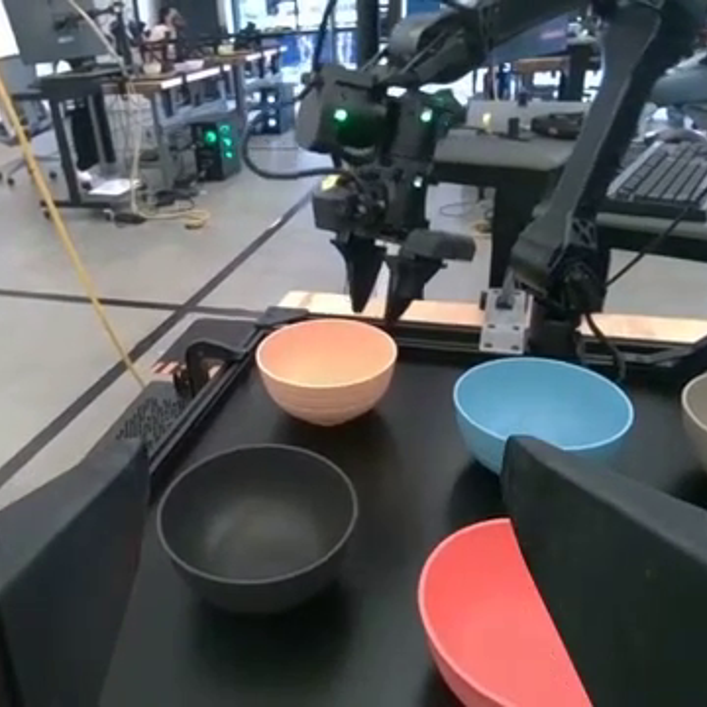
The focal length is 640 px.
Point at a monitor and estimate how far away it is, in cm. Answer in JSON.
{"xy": [55, 36], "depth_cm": 432.4}
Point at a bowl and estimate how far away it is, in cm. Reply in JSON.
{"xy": [260, 509], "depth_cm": 53.7}
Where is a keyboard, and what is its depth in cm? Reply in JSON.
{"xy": [666, 175], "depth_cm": 113.2}
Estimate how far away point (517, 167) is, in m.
1.118
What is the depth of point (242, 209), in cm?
464.3
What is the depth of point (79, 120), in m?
4.918
